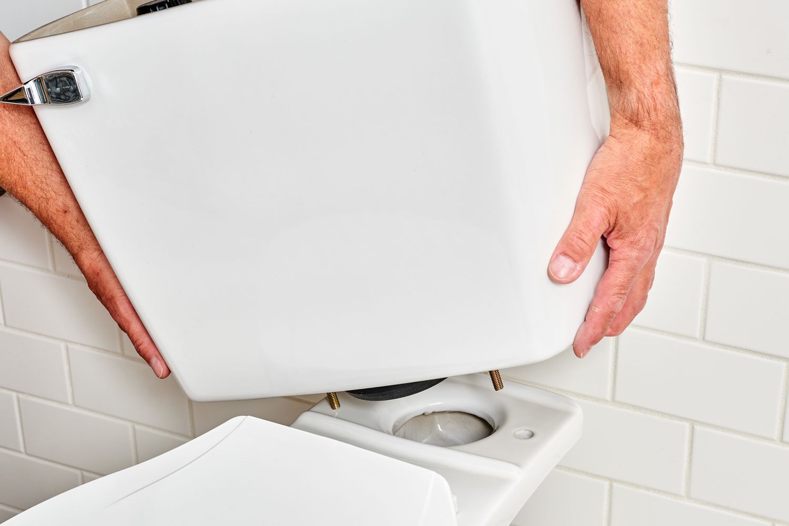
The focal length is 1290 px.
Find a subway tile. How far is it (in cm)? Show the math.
Location: (629, 447)
Endpoints: (582, 434), (683, 459)
Span in pixels = sqrt((683 - 582)**2 + (459 - 434)**2) = 104 px
Real span ~ 9.7 cm
Depth = focal length * real span / span in pixels = 1290 * 9.7 / 104 = 120.3 cm
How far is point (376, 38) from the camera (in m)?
0.864
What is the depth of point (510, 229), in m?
0.898
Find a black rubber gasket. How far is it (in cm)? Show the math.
Location: (394, 390)
Endpoints: (348, 393), (446, 378)
Span in pixels = sqrt((446 - 348)**2 + (393 - 378)**2) = 99 px
Real span ~ 8.1 cm
Depth = focal length * real span / span in pixels = 1290 * 8.1 / 99 = 105.5 cm
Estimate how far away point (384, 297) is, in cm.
94.8
